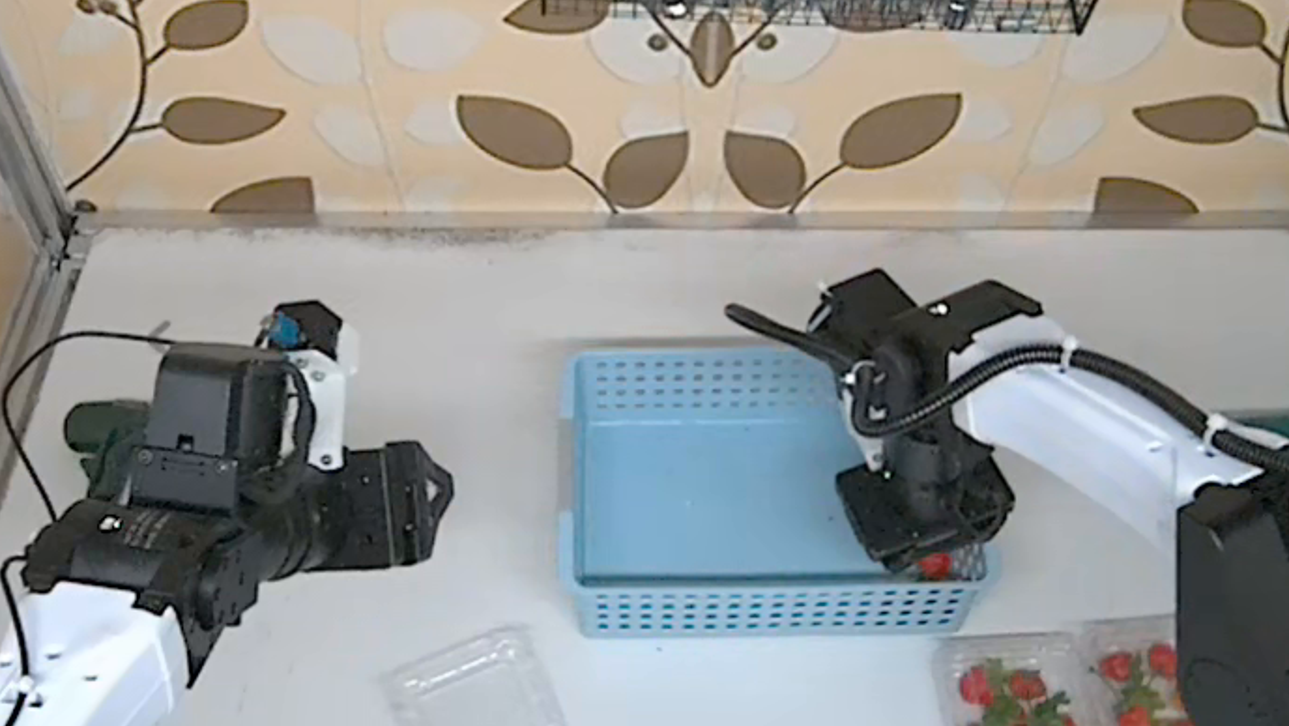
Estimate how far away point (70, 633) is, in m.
0.539
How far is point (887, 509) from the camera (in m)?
0.897
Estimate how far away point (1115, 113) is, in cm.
118.8
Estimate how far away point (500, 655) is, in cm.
95.3
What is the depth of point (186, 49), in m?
1.136
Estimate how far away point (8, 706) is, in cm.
50.7
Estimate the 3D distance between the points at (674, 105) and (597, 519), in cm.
36.8
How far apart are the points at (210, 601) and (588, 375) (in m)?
0.492
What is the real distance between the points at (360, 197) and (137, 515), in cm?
69.6
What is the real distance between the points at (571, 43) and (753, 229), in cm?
24.2
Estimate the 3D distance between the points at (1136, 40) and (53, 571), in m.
0.929
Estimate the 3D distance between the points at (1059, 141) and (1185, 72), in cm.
11.6
